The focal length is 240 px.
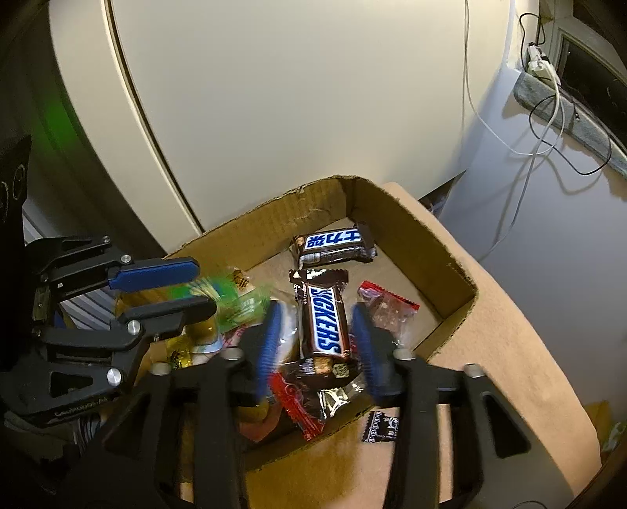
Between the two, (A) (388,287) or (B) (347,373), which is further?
(A) (388,287)

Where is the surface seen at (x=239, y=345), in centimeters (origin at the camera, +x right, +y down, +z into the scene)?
(-2.9, 3.8, 8.7)

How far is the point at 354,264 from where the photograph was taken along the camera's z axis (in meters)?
0.231

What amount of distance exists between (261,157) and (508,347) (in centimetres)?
30.3

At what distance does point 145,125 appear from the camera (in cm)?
12.0

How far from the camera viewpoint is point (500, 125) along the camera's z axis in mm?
379

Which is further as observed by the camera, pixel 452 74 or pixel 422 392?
pixel 452 74

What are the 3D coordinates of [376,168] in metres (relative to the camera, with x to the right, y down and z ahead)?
(0.085, -0.112, 0.315)

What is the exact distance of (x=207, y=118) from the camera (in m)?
0.146

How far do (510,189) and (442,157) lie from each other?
23.2 centimetres

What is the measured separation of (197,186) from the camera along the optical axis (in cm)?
18.2

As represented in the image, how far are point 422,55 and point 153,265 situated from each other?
33.9 cm

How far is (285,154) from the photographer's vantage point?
21.6 centimetres

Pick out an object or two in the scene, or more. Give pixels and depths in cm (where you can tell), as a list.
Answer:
- clear red-edged packet (387, 309)
- red wrapper (294, 403): 12.0 cm
- green packet (227, 297): 17.3 cm
- open cardboard box (274, 219): 21.8 cm
- small black packet (380, 426): 14.7 cm

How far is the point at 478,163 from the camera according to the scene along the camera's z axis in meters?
0.493

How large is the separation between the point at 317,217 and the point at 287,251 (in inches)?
1.82

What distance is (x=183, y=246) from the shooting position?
0.595ft

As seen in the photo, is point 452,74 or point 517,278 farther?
point 517,278
